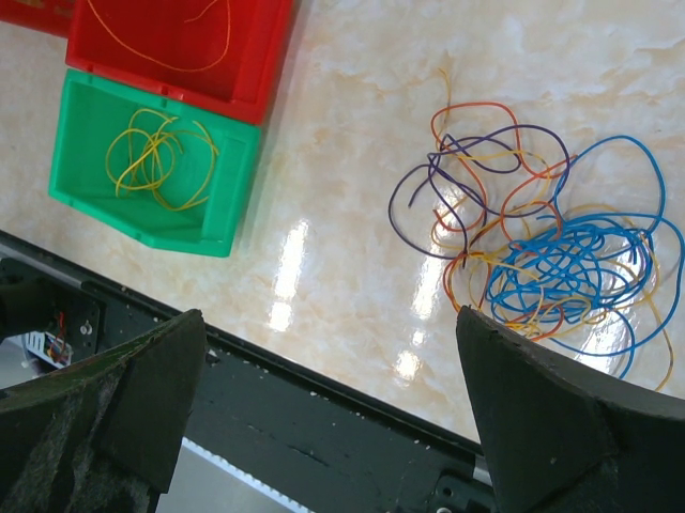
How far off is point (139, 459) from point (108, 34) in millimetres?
412

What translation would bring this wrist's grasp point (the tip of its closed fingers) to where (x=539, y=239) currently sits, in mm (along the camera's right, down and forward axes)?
(146, -35, 151)

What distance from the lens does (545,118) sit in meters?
0.29

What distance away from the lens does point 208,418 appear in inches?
17.40

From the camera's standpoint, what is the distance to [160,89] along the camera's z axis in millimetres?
325

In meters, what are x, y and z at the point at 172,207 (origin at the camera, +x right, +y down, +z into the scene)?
(-0.174, -0.054, 0.430)

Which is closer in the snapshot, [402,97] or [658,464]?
[658,464]

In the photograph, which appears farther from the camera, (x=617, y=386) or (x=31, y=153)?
(x=31, y=153)

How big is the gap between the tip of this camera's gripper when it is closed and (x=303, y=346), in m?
0.25

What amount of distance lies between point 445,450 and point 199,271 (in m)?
0.29

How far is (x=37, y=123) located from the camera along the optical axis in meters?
0.51

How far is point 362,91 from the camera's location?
0.34 m

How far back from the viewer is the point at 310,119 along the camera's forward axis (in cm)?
36.5

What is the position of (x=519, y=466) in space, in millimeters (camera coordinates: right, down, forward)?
(43, 50, 100)

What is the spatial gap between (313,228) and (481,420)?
10.62 inches

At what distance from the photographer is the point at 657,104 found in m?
0.27

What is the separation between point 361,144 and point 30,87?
0.45m

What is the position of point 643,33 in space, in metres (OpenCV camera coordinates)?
(0.192, -0.145, 0.265)

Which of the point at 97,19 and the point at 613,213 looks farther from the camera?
the point at 97,19

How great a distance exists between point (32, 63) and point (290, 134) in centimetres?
37.8

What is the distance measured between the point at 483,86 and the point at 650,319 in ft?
0.65

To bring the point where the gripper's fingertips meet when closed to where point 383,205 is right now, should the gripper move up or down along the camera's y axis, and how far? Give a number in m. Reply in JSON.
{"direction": "up", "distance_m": 0.065}

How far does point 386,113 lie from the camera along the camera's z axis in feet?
1.11

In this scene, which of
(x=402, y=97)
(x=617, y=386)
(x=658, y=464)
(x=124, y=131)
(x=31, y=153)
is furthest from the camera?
(x=31, y=153)

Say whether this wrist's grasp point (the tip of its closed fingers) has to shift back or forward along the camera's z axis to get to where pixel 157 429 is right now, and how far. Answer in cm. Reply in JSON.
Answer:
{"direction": "back", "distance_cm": 4.1}

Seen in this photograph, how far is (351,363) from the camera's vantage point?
37.4 cm

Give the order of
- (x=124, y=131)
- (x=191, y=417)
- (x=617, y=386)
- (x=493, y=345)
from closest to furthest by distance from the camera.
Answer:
(x=617, y=386) < (x=493, y=345) < (x=124, y=131) < (x=191, y=417)
